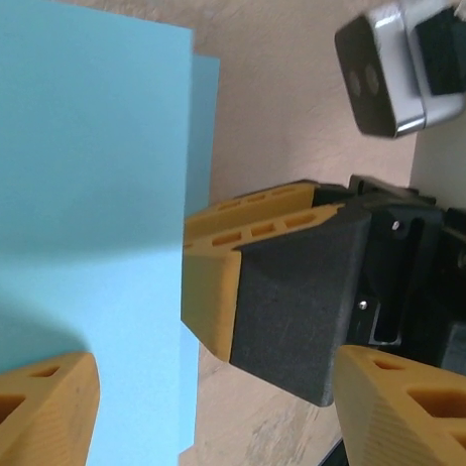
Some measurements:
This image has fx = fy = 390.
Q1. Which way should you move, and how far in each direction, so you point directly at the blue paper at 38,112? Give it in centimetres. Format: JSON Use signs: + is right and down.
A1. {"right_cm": -3.2, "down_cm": -5.8}

